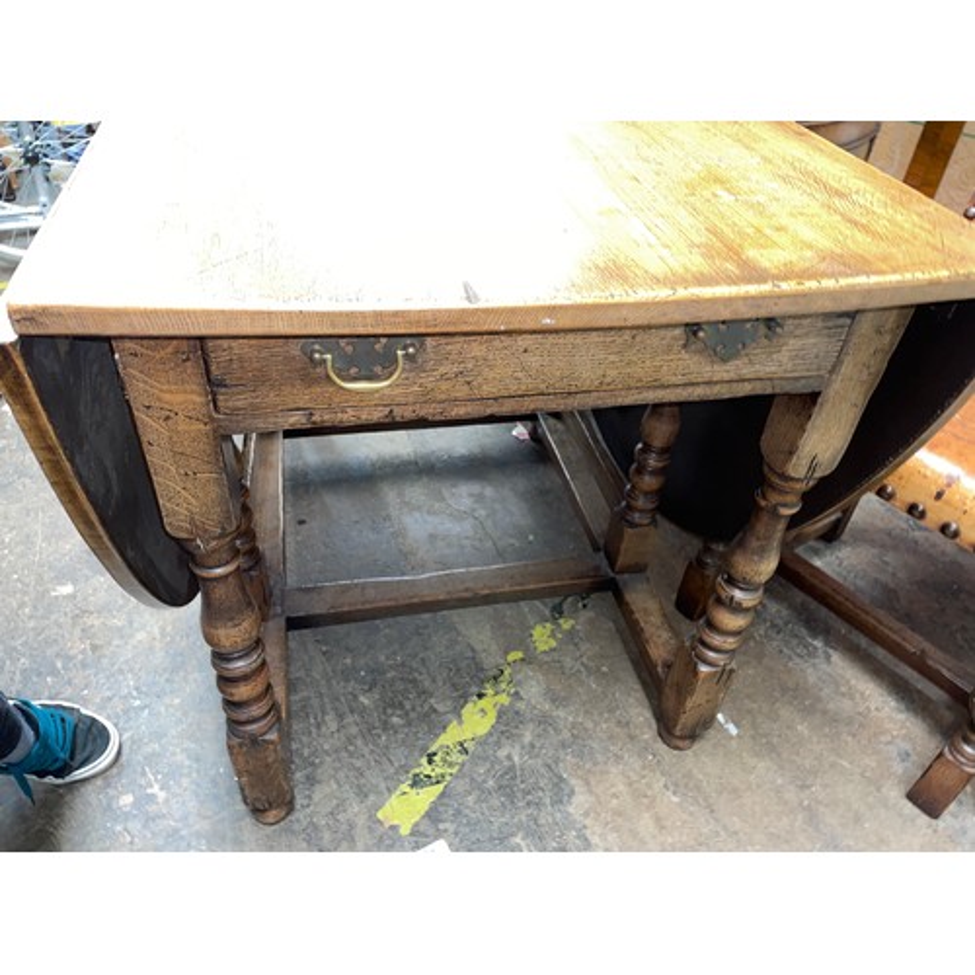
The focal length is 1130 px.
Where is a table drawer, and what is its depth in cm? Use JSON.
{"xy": [515, 363], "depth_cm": 104.8}
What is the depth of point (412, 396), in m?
1.04
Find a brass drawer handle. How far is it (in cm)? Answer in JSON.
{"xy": [359, 363], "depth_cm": 100.6}
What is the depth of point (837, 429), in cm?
119.5
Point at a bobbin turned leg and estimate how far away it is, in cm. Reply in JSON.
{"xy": [213, 550], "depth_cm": 113.3}
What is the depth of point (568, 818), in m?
1.45
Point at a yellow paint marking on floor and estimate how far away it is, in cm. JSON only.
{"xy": [463, 736], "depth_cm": 153.6}
